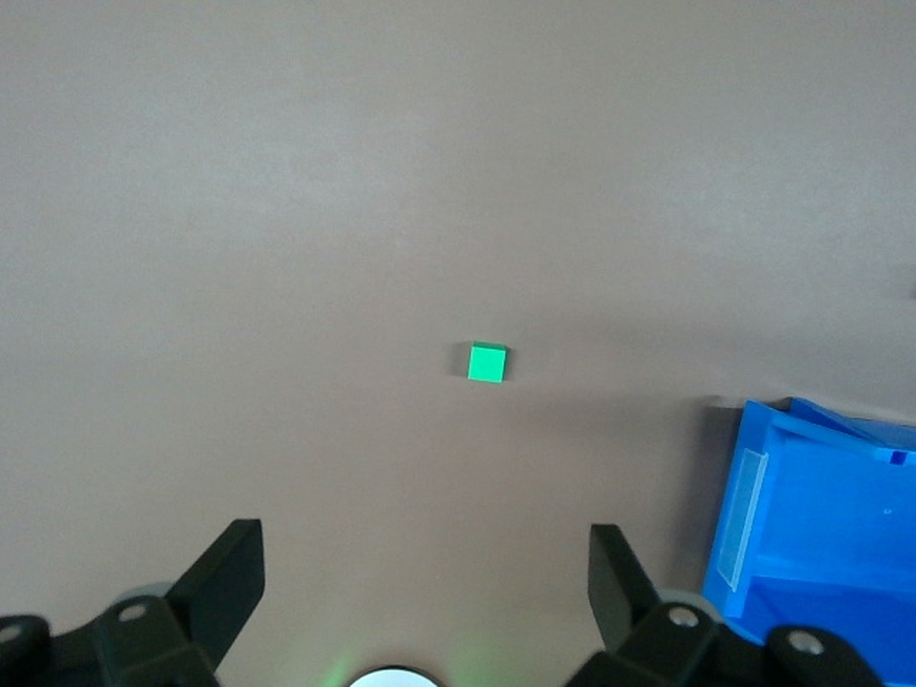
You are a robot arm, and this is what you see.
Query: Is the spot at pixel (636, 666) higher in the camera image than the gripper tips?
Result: no
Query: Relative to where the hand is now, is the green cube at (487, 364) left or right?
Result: right
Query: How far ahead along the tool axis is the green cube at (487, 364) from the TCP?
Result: about 418 mm
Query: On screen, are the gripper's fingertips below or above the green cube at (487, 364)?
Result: below
